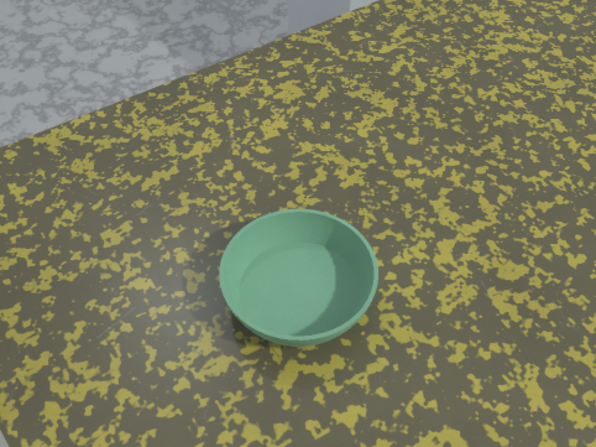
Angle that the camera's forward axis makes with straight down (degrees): 39
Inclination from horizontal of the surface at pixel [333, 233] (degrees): 70
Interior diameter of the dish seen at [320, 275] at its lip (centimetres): 6
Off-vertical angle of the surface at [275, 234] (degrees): 23
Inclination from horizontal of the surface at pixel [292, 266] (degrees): 0
